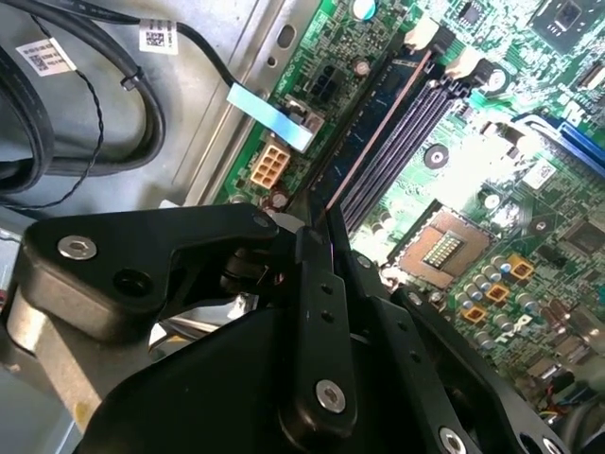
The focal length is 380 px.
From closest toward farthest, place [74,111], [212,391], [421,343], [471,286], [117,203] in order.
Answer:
[212,391] < [421,343] < [74,111] < [117,203] < [471,286]

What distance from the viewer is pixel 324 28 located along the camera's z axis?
145 mm

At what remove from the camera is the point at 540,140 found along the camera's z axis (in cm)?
17.3

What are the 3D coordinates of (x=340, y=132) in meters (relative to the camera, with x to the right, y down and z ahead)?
(0.016, -0.040, 0.158)

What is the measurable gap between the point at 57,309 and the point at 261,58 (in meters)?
0.130

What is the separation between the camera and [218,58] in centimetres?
14.6

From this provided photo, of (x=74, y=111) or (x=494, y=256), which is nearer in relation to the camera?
(x=74, y=111)

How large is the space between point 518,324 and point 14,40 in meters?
0.299

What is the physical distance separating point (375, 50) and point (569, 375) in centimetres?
23.1

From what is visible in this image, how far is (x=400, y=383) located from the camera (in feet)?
0.239

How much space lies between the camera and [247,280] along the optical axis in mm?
110

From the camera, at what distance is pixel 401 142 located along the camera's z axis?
164 millimetres

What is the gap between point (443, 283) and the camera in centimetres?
21.0

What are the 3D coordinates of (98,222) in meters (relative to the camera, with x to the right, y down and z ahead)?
(-0.042, -0.001, 0.077)

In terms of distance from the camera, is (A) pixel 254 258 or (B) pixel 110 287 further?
(A) pixel 254 258

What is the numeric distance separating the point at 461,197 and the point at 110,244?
164mm

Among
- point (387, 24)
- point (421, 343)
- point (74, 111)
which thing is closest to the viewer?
point (421, 343)

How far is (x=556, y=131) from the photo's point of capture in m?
0.156

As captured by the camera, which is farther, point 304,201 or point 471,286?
point 471,286

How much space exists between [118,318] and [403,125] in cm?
13.6

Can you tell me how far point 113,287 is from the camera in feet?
0.216

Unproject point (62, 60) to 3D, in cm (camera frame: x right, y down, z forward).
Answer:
(-9.6, -6.7, 14.9)

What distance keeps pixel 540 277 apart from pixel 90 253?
0.761 ft
